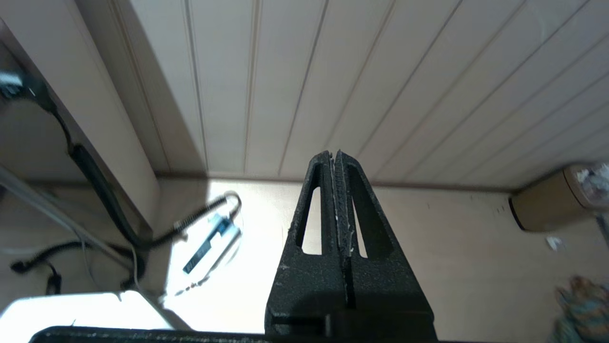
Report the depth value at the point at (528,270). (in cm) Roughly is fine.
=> 117cm.
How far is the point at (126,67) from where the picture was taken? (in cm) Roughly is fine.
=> 66cm.
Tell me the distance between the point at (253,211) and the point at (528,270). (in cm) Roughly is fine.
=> 108cm.
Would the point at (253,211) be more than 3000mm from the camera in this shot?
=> No.
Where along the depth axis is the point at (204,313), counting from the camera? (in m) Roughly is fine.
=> 0.92m.
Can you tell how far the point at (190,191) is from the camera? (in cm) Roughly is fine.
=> 109cm.
